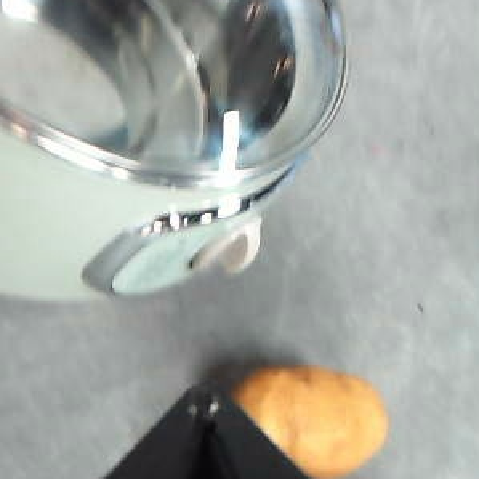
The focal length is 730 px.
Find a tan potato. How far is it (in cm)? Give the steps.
Pixel: (326, 415)
Opposite edges: (276, 367), (368, 459)
Apparent size = √((368 - 276)² + (459 - 367)²) = 130 px
Real size ≈ 7.1 cm
Depth = focal length · real size / apparent size = 730 · 7.1 / 130 = 39.9 cm
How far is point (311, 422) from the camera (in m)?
0.38
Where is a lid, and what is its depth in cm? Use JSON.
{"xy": [144, 23], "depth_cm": 43.0}
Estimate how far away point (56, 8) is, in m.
0.43
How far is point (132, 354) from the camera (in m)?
0.39
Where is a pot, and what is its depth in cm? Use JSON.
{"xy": [55, 85], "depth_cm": 41.6}
